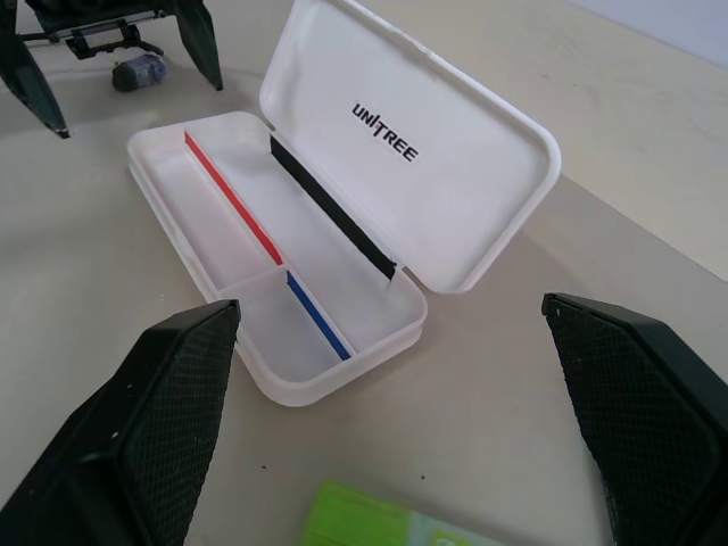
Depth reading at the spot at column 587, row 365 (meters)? Approx. 0.084 m
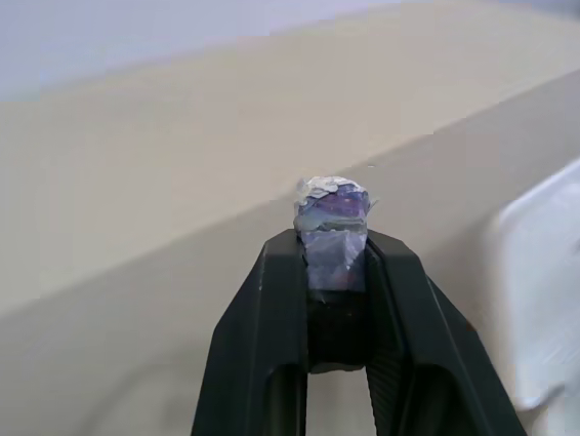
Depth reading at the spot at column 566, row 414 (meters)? Approx. 0.175 m
